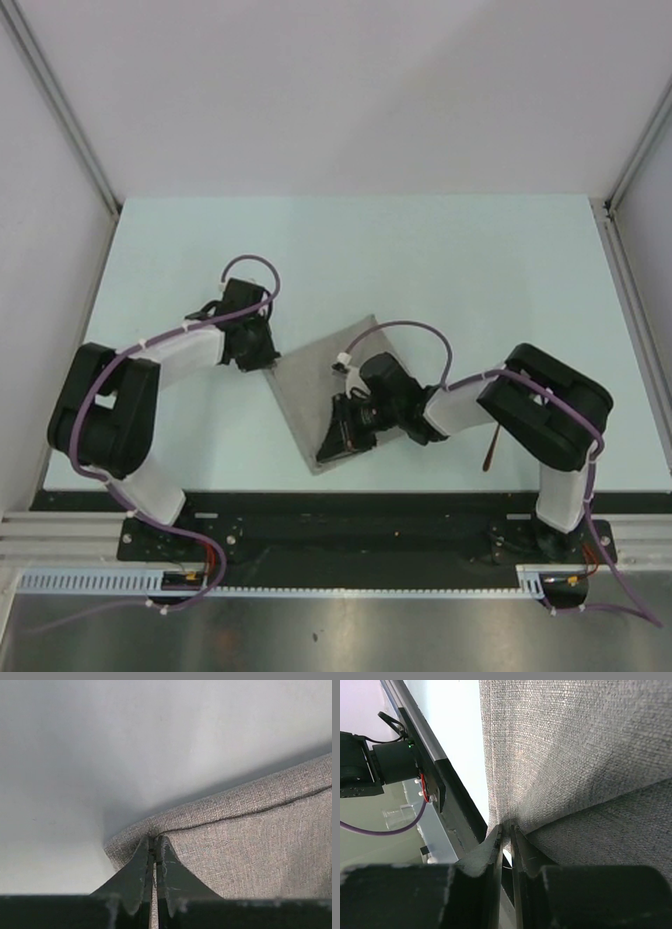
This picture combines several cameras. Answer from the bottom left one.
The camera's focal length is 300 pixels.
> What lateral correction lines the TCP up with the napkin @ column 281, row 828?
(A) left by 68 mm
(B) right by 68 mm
B
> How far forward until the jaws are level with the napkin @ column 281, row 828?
11 mm
